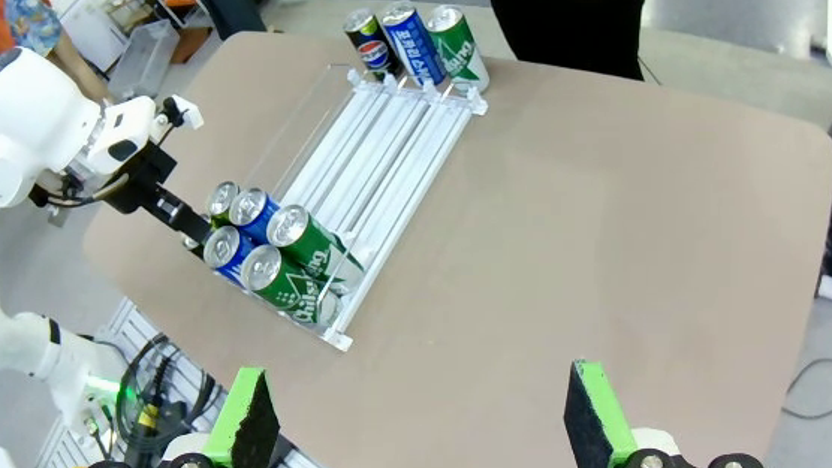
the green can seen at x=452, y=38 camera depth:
677 mm.
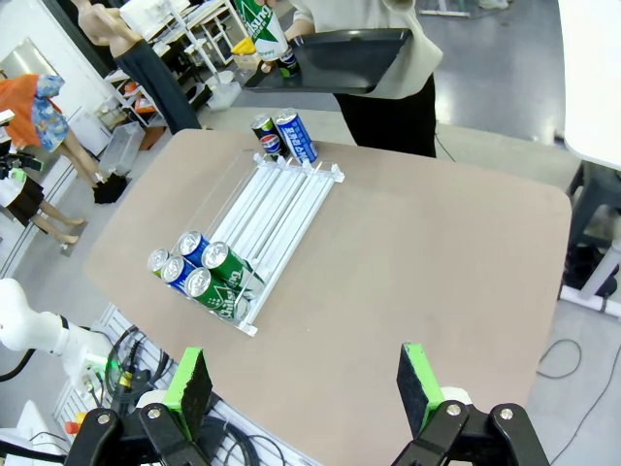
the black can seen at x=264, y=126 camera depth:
762 mm.
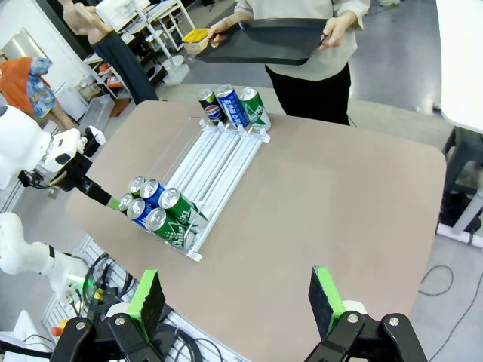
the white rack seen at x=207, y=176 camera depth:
746 mm.
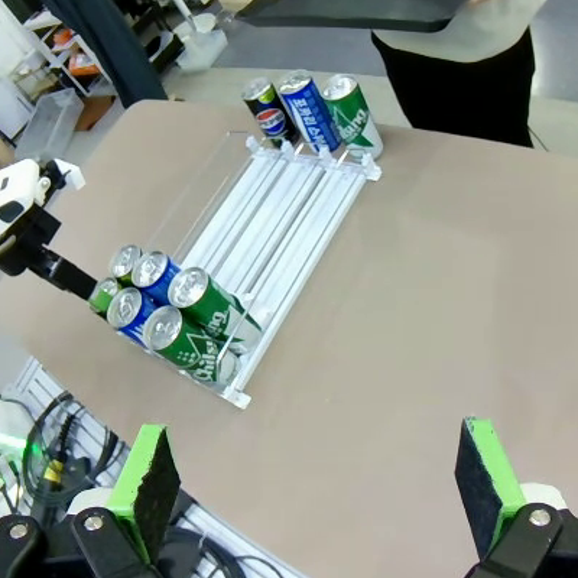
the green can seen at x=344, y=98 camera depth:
667 mm.
